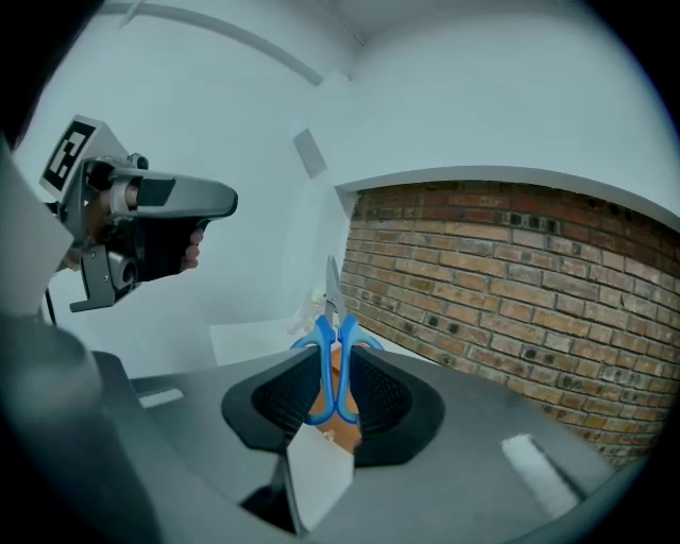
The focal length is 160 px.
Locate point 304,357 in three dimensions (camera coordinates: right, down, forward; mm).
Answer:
(-21, 54, 87)

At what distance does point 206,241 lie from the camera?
469mm

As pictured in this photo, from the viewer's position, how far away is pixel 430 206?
0.57 metres

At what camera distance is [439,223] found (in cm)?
54.7

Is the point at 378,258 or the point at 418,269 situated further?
the point at 378,258

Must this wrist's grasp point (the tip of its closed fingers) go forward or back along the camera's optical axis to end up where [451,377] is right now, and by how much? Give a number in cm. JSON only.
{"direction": "back", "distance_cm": 5.2}

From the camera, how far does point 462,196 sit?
483mm

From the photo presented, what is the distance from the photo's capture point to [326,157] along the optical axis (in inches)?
27.07

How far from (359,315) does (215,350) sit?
60.9cm

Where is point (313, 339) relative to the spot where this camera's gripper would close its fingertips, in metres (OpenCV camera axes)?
(-0.012, 0.000, 0.004)

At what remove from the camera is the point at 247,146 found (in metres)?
0.56

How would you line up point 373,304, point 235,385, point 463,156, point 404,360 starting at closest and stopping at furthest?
1. point 235,385
2. point 404,360
3. point 463,156
4. point 373,304

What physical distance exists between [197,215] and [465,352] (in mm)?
730

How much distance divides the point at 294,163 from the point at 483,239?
901mm

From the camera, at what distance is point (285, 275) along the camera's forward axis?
69.9 cm

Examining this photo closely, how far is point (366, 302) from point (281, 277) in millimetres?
410

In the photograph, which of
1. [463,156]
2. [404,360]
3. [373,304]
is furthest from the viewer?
[373,304]

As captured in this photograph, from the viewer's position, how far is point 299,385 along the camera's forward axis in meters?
0.08

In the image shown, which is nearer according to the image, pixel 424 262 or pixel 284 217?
pixel 424 262

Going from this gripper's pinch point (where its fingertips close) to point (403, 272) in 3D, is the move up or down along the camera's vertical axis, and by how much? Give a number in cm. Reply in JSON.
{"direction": "up", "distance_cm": 3.3}

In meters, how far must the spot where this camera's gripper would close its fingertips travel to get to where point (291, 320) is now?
0.60

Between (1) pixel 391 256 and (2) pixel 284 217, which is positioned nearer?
(1) pixel 391 256

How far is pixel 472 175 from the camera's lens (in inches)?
15.46

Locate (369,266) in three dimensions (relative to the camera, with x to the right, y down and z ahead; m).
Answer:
(0.143, -0.008, 0.754)

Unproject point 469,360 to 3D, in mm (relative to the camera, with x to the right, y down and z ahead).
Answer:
(453, 325, 420)

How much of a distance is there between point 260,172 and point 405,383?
0.85 metres

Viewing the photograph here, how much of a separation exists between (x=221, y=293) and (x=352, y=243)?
2.106 ft
